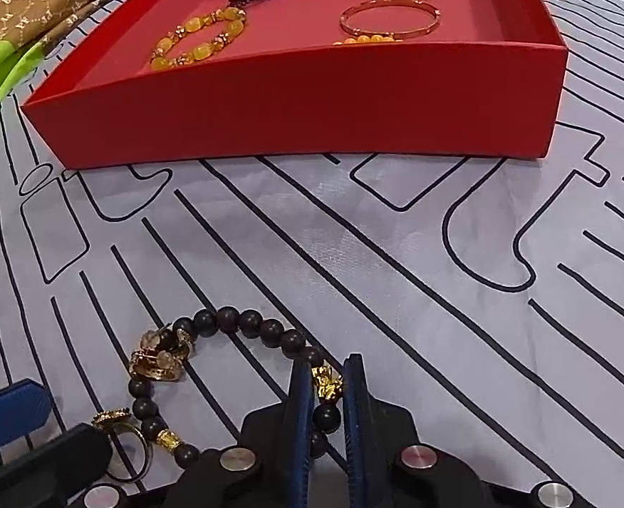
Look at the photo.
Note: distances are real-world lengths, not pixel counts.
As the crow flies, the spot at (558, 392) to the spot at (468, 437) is 2.9 centimeters.
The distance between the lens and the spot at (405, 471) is 7.2 centimeters.
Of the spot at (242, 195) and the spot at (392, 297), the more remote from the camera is the spot at (242, 195).
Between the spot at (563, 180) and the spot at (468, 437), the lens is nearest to the spot at (468, 437).
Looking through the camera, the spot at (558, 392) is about 10.6 centimeters away.
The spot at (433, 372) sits 11.9 centimeters from the camera.
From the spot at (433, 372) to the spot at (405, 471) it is 5.0 centimeters.
